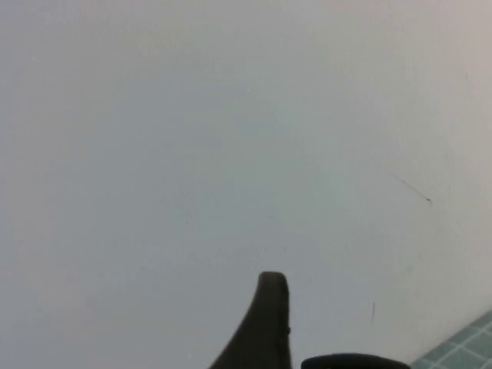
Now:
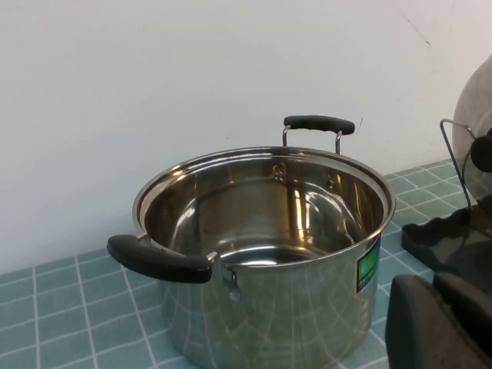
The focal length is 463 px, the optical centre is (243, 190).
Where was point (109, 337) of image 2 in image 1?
out of view
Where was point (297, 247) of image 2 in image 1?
out of view
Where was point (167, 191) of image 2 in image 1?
out of view
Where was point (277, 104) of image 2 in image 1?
hidden
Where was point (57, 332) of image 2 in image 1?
out of view
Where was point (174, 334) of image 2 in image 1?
out of view
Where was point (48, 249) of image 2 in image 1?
out of view
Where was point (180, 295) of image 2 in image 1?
out of view
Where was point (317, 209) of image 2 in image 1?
out of view
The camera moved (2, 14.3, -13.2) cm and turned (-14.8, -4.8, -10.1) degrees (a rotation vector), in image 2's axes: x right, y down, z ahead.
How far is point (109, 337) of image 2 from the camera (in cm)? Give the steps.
Same point in image 1: out of view, so can't triangulate
Estimated depth ≈ 47.7 cm
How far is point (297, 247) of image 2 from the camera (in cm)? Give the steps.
Same point in image 1: out of view, so can't triangulate
Estimated depth ≈ 56.8 cm
